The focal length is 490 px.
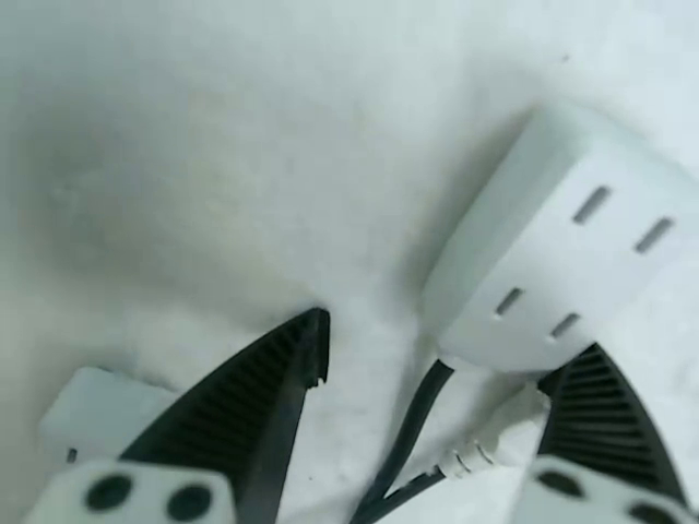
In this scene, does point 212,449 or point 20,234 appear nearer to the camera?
point 212,449

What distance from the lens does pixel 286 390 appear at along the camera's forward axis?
0.340 ft

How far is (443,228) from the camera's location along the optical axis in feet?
0.390

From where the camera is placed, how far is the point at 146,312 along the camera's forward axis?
5.39 inches

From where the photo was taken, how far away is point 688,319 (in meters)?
0.128

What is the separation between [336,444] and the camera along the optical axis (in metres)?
0.162

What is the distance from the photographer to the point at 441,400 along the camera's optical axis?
14.9 cm

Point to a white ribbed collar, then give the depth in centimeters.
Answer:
[486, 448], 14.8 centimeters

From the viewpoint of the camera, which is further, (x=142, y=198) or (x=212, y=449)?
(x=142, y=198)

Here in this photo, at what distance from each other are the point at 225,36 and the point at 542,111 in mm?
65

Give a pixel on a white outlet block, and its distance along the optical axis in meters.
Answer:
[557, 257], 0.097 meters

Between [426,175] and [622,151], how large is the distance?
0.039 metres

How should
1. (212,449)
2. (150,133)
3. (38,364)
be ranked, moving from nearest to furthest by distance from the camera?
(212,449) → (150,133) → (38,364)

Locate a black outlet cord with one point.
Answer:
(410, 438)

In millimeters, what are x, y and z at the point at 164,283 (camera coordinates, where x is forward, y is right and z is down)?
(131, -47, 8)

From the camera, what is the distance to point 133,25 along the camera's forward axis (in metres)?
0.099

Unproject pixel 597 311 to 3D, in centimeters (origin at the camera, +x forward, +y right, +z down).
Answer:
(10.4, 5.3, 1.2)

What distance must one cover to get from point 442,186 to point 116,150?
0.075 metres

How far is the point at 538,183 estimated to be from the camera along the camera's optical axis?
9.2 cm
